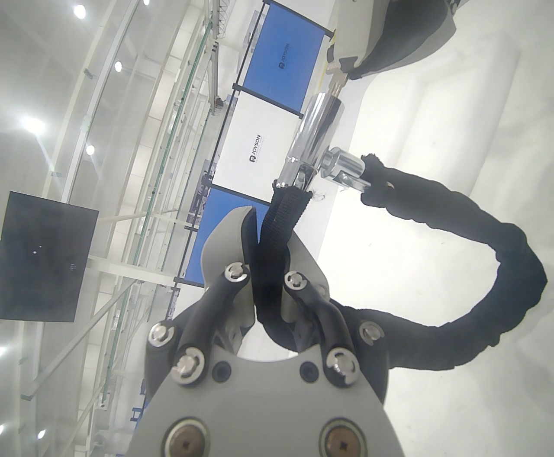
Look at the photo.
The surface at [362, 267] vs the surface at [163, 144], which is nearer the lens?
surface at [362, 267]

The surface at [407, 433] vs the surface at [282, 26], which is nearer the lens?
surface at [407, 433]

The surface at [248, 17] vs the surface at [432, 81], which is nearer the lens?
surface at [432, 81]

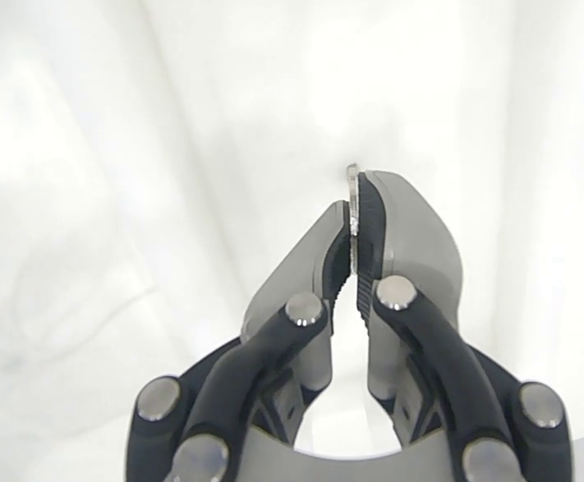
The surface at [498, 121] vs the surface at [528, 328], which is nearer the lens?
surface at [498, 121]

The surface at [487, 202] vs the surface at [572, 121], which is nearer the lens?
surface at [572, 121]

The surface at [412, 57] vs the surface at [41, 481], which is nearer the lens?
surface at [412, 57]

